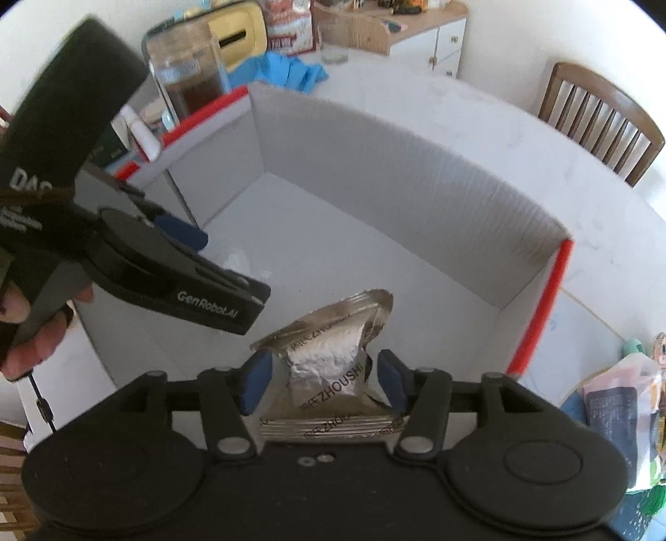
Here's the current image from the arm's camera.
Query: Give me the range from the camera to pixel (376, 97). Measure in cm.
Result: 38.4cm or so.
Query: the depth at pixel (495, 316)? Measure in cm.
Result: About 22.5cm.
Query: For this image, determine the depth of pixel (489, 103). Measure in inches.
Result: It's roughly 14.9in from the lens.
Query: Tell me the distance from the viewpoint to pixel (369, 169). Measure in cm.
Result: Its depth is about 22.2cm.
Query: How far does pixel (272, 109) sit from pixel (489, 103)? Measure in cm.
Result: About 36.2cm apart.
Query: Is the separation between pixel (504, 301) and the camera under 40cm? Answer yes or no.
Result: yes
